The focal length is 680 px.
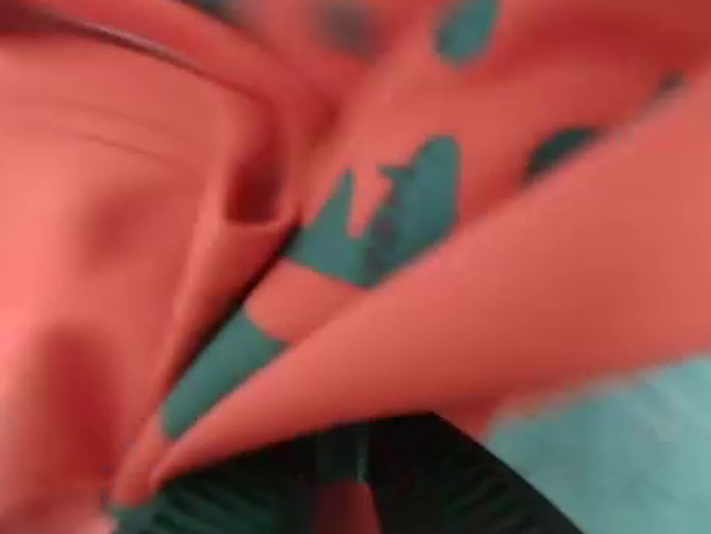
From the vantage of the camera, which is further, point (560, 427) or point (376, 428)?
point (560, 427)

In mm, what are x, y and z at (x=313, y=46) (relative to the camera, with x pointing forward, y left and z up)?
(128, 8, 41)

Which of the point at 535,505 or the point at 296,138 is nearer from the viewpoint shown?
the point at 535,505

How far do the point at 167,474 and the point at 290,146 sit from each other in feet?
0.209

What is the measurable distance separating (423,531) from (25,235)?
98 millimetres

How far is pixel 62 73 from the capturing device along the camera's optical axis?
135 millimetres

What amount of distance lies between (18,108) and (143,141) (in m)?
0.025

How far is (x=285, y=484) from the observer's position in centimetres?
10.2

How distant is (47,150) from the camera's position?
136 mm

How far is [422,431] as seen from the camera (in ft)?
0.374

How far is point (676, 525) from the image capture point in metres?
0.145

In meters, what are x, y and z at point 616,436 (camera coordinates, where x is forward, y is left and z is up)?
(0.143, -0.056, -0.036)

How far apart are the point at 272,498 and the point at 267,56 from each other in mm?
79

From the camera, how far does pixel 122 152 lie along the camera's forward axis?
0.443ft

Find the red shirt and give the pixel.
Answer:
(588, 211)

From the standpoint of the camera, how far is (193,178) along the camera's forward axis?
0.135m

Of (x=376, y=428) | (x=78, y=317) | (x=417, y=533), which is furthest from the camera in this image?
(x=78, y=317)

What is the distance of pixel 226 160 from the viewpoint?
13.2 cm
